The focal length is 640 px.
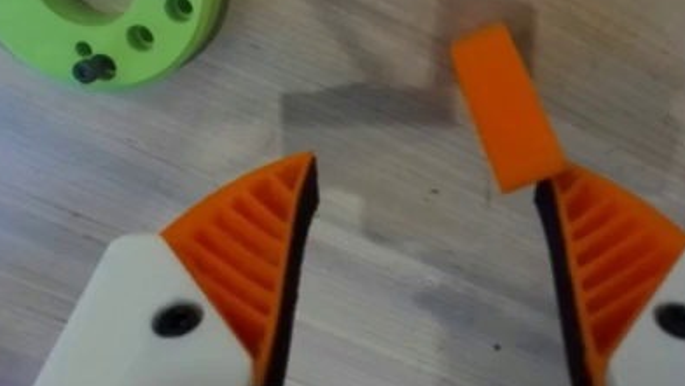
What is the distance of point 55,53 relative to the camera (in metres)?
0.244

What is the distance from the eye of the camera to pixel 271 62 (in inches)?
10.19

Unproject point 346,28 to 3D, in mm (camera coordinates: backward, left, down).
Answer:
(-250, -2, -65)

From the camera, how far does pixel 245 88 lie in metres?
0.265

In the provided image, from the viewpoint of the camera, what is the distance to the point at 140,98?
27.1cm

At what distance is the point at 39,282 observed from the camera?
0.319 meters

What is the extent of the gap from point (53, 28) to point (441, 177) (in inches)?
6.33

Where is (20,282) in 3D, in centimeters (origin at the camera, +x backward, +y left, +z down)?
(-32.0, 14.9, 4.1)

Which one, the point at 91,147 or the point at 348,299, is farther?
the point at 348,299

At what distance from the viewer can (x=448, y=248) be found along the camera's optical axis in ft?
0.966

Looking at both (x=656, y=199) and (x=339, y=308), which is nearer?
(x=656, y=199)

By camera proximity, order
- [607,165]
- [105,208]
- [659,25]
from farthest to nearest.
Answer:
[105,208] → [607,165] → [659,25]

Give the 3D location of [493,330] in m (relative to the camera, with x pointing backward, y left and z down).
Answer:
(-0.315, -0.075, 0.068)

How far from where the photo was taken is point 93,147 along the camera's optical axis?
0.929 ft

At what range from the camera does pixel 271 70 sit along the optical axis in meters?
0.261

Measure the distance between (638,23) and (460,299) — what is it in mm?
149

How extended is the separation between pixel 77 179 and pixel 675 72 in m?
0.258

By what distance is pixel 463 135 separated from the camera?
267 mm

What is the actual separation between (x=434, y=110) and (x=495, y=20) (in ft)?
0.147

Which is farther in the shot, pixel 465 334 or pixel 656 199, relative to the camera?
pixel 465 334

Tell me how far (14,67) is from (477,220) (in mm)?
203

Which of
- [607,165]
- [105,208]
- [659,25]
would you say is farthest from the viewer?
[105,208]
